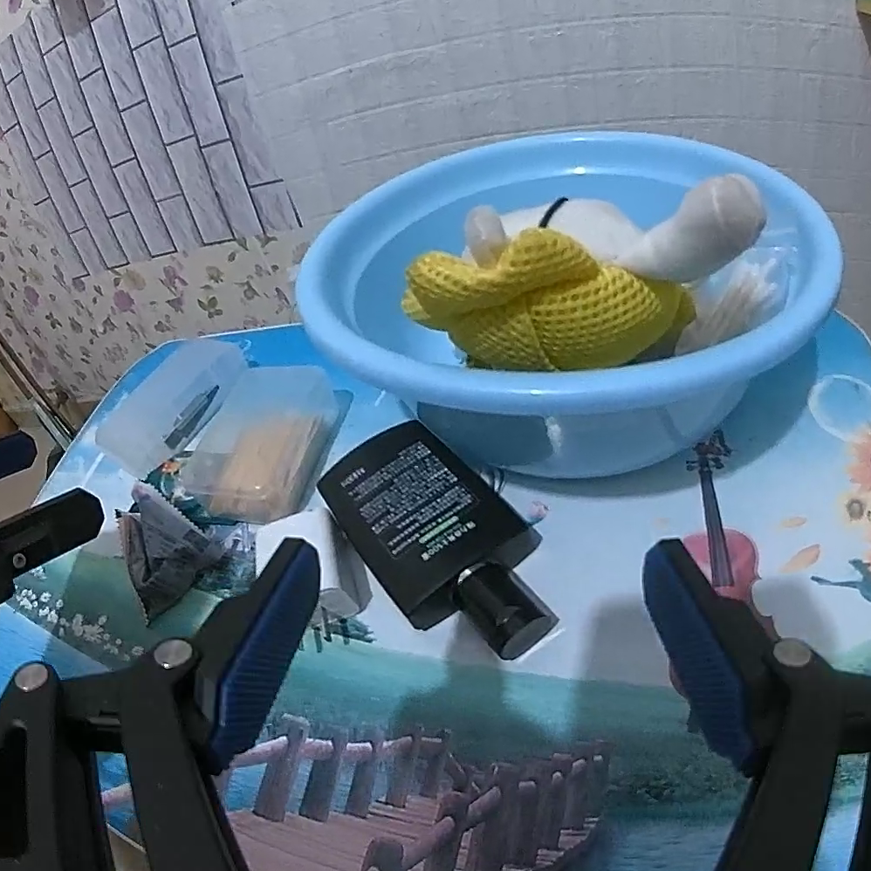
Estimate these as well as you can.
The real width of the flat black bottle is roughly 6.0 centimeters.
Looking through the camera, the flat black bottle is about 21.0 centimeters away.
The soft toy appears at a camera distance of 15.0 centimeters.
